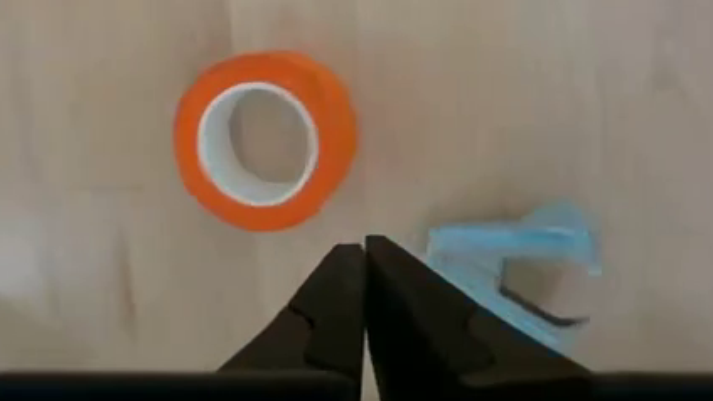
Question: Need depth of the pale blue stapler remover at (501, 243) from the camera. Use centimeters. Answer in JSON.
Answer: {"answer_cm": 19.7}

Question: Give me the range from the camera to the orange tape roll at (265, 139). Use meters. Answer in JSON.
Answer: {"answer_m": 0.208}

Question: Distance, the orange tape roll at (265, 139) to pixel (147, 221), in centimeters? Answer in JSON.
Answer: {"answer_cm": 6.6}

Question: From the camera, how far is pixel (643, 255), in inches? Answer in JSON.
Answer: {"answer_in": 7.7}

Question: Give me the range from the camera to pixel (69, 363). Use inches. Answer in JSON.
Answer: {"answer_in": 10.1}

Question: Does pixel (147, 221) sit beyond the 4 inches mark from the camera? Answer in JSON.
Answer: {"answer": true}

